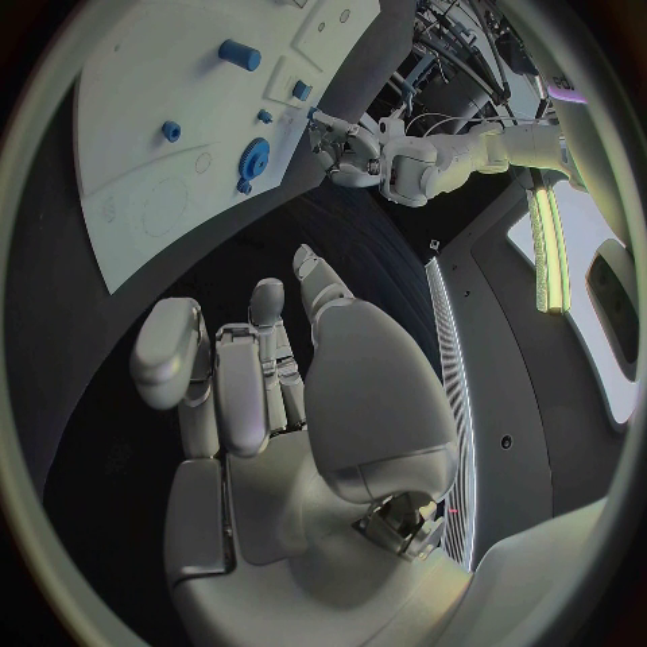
Question: Between point column 268, row 142 and point column 390, row 233, which is nearer the lens?
Answer: In the comparison between point column 390, row 233 and point column 268, row 142, the closer to the camera is point column 268, row 142.

Question: Distance, point column 216, row 190 to point column 367, row 267? A rough figure will do.
Answer: The actual distance between point column 216, row 190 and point column 367, row 267 is close to 1.4 metres.

Question: What is the distance between the camera and point column 202, row 208? A rough figure will do.
Answer: Seen from the camera, point column 202, row 208 lies at a depth of 0.2 metres.

